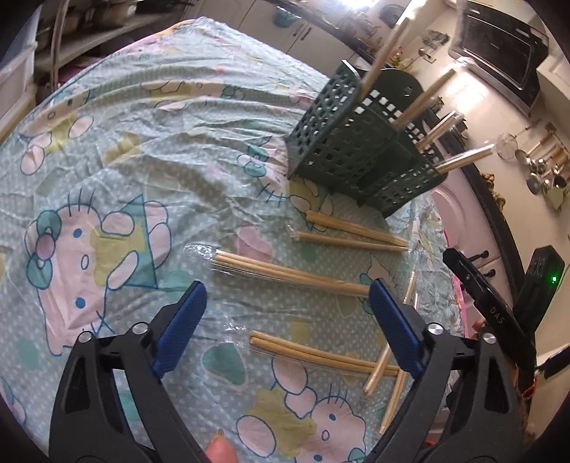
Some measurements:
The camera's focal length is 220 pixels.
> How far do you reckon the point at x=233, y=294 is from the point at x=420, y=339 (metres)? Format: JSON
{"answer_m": 0.113}
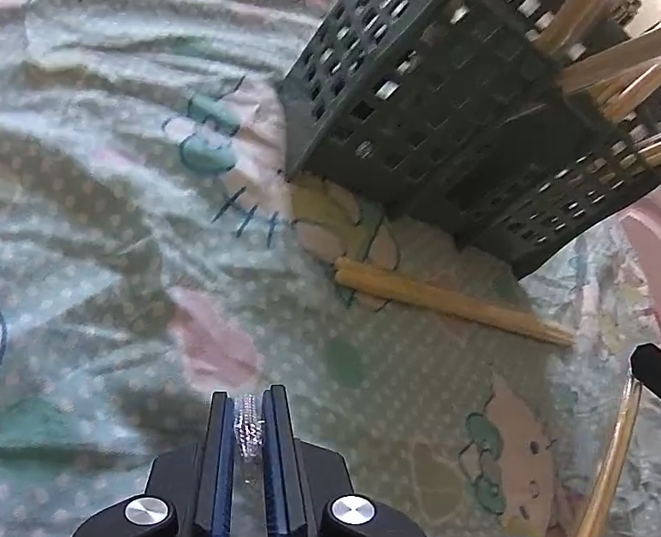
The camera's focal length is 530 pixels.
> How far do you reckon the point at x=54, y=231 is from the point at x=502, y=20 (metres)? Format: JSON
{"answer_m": 0.166}
